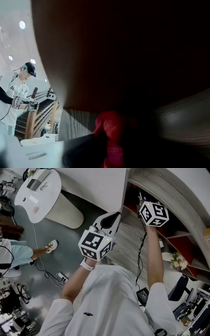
Give the depth of point <66, 102> relative to the camera. Measure in centimetres. Number only. 9.1
ok so point <77, 117> and the red cloth at pixel <111, 138>, which one is further away from the camera in this shot point <77, 117>
Less than 4cm between the lens and point <116, 114>? Yes or no? no
Distance of point <118, 144> from the lens (centimetres)? Number only. 7.4
Judge whether point <121, 117> lies more than 4.1cm away from the camera. Yes or no? yes
How far into the scene is point <69, 134>, counting from the camera (centimetres)? Number only. 9.0
